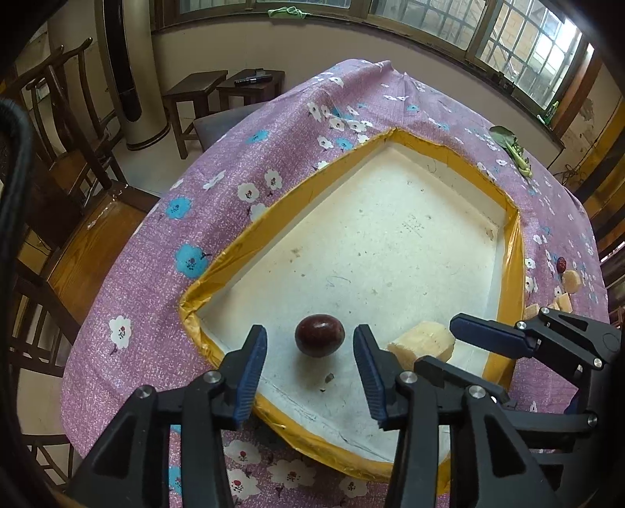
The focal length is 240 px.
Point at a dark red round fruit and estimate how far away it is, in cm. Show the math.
Location: (320, 334)
Edge pixels: (294, 335), (344, 335)
Size in pixels = 344 - 294 = 50 px
Real size: about 2.8 cm
Depth = focal length * real size / size in pixels = 240 * 2.8 / 50 = 13.4 cm
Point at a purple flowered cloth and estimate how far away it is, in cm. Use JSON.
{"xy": [133, 341], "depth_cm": 12.2}
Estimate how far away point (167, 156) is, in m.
1.242
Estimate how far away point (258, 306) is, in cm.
15.3
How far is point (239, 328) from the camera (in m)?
0.144
